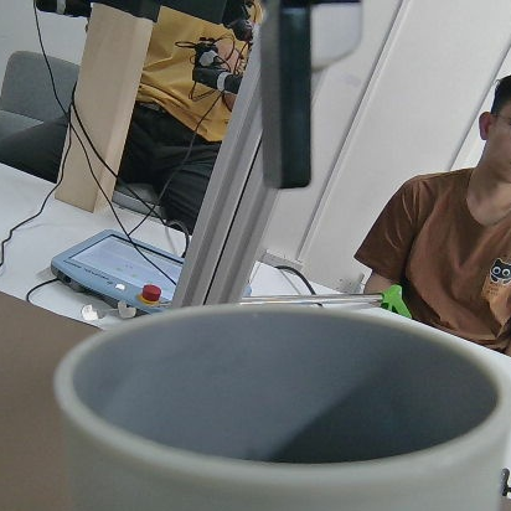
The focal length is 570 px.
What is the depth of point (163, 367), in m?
0.143
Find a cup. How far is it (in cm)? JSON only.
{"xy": [259, 449], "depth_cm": 15.9}
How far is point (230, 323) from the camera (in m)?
0.145
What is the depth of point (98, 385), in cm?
13.0
